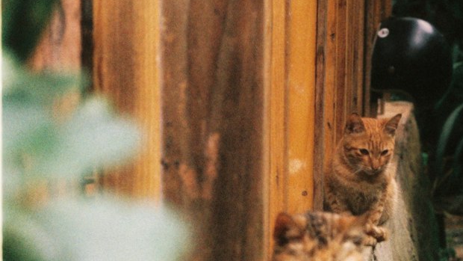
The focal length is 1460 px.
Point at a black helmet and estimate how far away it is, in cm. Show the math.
Position in the image: (411, 60)
Endpoints: (381, 23), (441, 94)
Apparent span = √((441 - 381)² + (94 - 23)²) = 93 px
Real span ≈ 24.8 cm
Distance from the camera = focal length · real span / apparent span = 1460 · 24.8 / 93 = 389.3 cm
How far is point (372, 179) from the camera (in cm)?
289.9
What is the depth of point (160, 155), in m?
1.65
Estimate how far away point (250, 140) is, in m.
1.64
